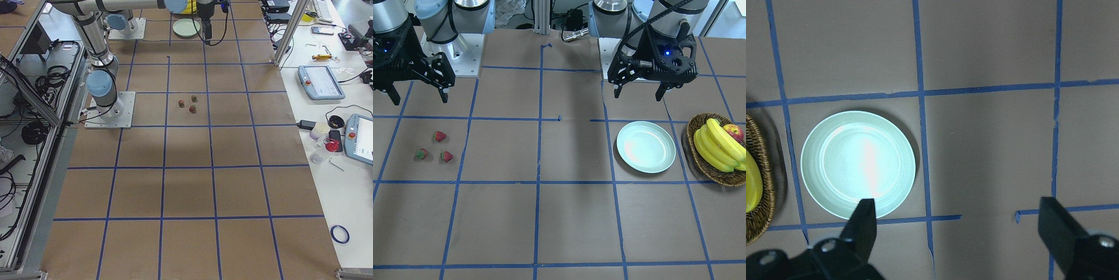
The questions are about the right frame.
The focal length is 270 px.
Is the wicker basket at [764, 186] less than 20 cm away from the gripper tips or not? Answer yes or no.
no
